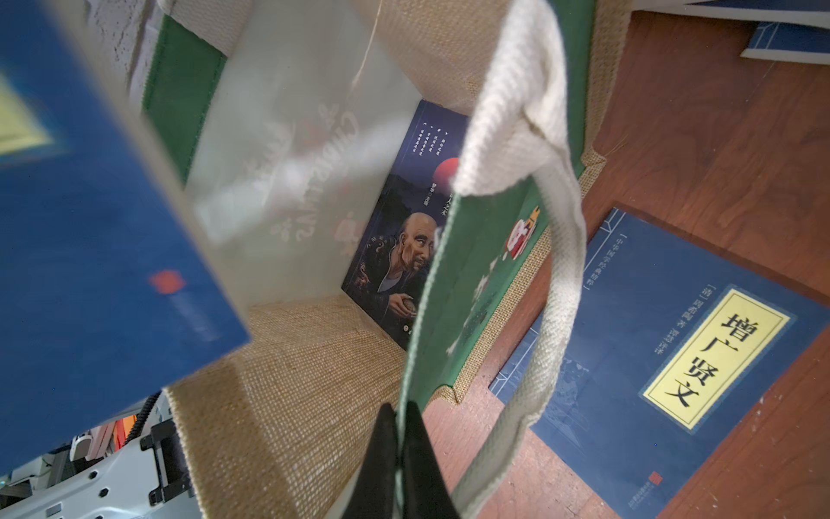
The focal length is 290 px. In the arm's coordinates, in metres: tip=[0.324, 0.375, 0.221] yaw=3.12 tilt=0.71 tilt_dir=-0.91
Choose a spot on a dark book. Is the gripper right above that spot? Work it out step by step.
Dark book: at (403, 234)
Going straight down, the gripper lands at: (511, 330)
Gap right in the image ~ -0.105 m
Gap up in the image ~ 0.089 m
Image right, in the arm's axes = (cos(yaw), sin(yaw)) = (cos(3.12), sin(3.12)) = (-1.000, 0.022)
Image up, in the arm's axes = (-sin(yaw), cos(yaw)) = (-0.022, -1.000)
Move = gap right * image right + gap up * image up = -0.105 * (-1.000, 0.022) + 0.089 * (-0.022, -1.000) = (0.103, -0.091) m
Target = tip + move = (0.324, 0.375) + (0.103, -0.091) = (0.427, 0.284) m
Length of the move = sqrt(0.103**2 + (-0.091)**2) = 0.137 m
Lined up (within 0.02 m)? 0.137 >= 0.02, so no
